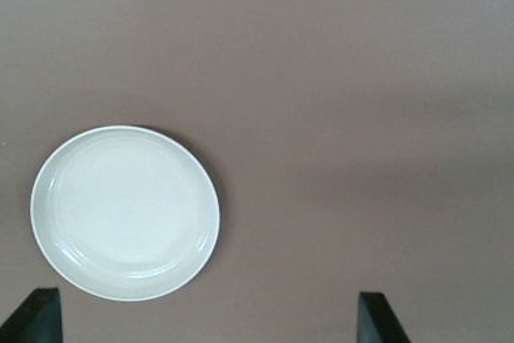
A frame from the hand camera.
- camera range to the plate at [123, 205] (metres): 0.551
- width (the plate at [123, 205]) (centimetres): 19.8
